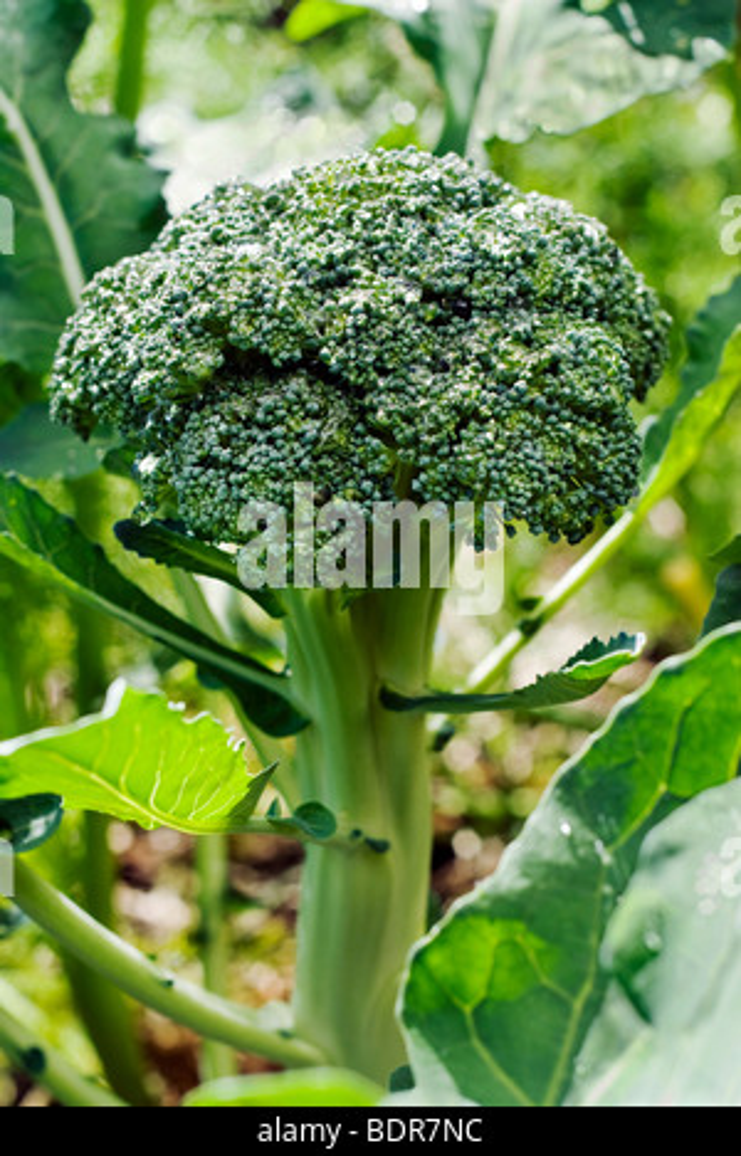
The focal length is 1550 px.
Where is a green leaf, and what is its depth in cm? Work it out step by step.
Location: (544, 690)
Opposite edges: (389, 710), (640, 653)
Span in the image = √((640 - 389)² + (710 - 653)²) = 257 px
True span ≈ 6.2 cm
Depth = focal length · true span / span in the image = 1550 · 6.2 / 257 = 37.4 cm
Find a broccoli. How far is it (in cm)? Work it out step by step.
Location: (371, 411)
Opposite edges: (349, 1063), (379, 159)
Span in the image = √((379 - 349)² + (1063 - 159)²) = 904 px
True span ≈ 22.2 cm
Depth = focal length · true span / span in the image = 1550 · 22.2 / 904 = 38.1 cm
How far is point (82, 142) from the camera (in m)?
0.489
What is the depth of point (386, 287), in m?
0.373
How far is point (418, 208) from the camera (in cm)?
38.4
